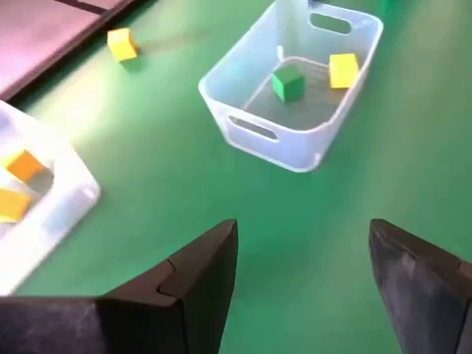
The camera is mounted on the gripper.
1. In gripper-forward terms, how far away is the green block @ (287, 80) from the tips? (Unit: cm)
I'd say 30.1 cm.
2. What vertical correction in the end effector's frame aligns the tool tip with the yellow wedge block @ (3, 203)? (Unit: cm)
Shift 8.5 cm down.
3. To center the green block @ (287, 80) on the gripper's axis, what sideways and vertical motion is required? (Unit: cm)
Go 0.1 cm right and 3.7 cm up.
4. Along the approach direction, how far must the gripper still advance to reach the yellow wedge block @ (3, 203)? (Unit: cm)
About 21.3 cm.
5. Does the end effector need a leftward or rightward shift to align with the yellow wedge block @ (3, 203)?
Hmm, left.
